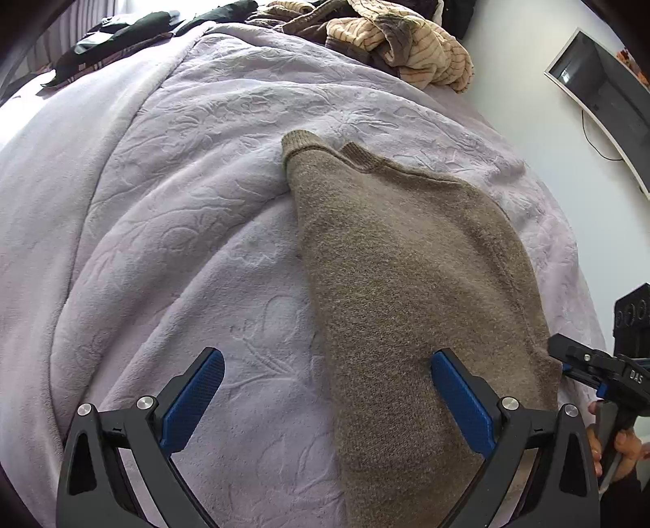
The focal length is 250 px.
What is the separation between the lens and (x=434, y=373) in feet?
0.33

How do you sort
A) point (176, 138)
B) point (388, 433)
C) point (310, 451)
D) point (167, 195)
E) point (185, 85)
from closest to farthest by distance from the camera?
1. point (388, 433)
2. point (310, 451)
3. point (167, 195)
4. point (176, 138)
5. point (185, 85)

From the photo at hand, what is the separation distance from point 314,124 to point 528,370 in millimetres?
275

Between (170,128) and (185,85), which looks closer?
(170,128)

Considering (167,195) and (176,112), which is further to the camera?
(176,112)

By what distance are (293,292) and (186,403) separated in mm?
93

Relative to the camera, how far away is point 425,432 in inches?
3.54

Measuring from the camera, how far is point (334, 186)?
0.14 m

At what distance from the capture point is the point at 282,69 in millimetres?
255

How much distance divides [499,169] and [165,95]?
456 mm

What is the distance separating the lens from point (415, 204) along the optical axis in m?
0.17

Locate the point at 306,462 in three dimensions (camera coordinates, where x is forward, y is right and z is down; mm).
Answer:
(108, -11, 101)

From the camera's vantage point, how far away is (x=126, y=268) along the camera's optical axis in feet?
0.38

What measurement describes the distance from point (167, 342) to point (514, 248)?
26.2 cm

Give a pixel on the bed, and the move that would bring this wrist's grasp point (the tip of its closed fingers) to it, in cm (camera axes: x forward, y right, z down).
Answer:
[183, 203], offset (1.1, -9.5, -8.3)

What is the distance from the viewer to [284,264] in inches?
6.13

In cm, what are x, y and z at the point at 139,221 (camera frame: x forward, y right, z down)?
(12.9, -12.4, -3.6)

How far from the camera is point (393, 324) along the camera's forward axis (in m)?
0.11
